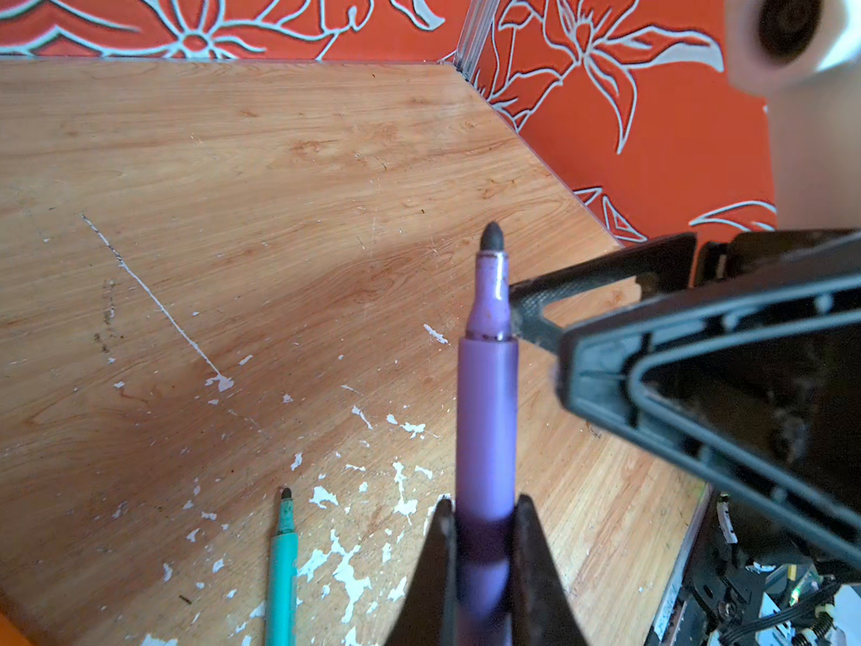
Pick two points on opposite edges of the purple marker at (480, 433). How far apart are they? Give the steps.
Real size ~ 1.4 cm
Opposite edges: (457, 433), (516, 434)
Size in pixels = sqrt((516 - 457)**2 + (434 - 433)**2) = 59 px
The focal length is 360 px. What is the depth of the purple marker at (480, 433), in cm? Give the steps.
Depth = focal length * real size / size in pixels = 360 * 1.4 / 59 = 8.5 cm
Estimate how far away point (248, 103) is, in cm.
42.0
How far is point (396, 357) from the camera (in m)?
0.330
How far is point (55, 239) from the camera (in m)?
0.269
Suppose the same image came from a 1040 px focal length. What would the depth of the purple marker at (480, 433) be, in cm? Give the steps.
Depth = focal length * real size / size in pixels = 1040 * 1.4 / 59 = 24.7 cm
